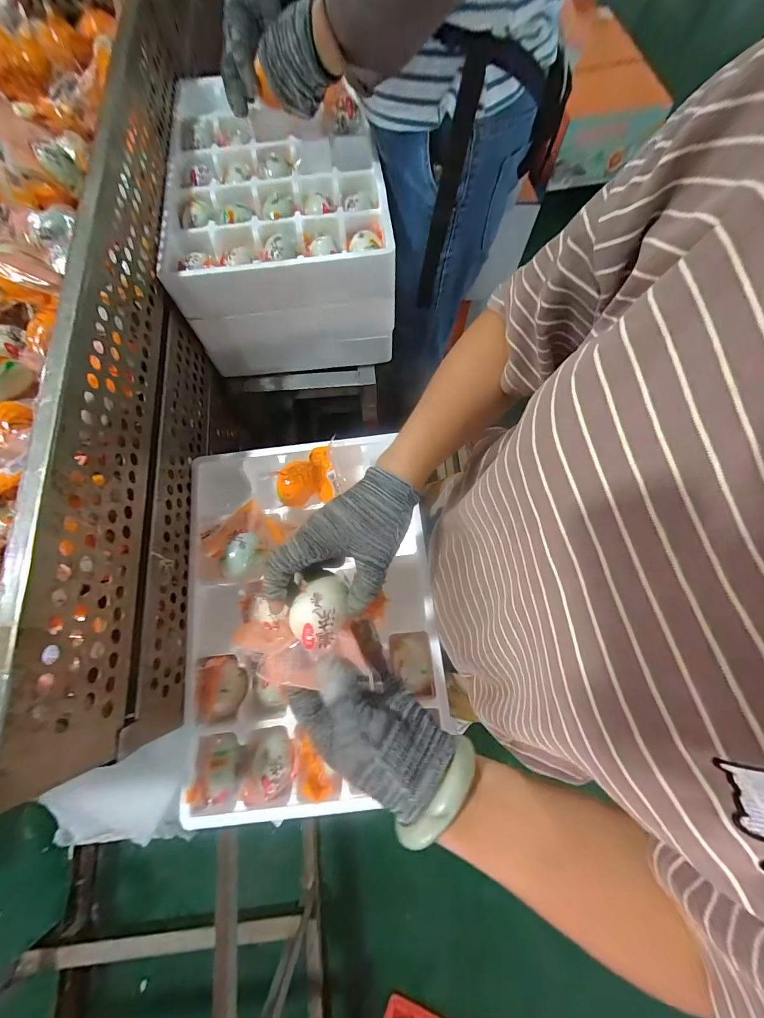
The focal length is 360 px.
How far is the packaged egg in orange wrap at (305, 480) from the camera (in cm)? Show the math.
Edge pixels: (323, 445), (323, 503)
Real size ≈ 7.4 cm
Apparent size = 503 - 445 = 58 px
Depth = focal length * real size / apparent size = 360 * 7.4 / 58 = 45.9 cm
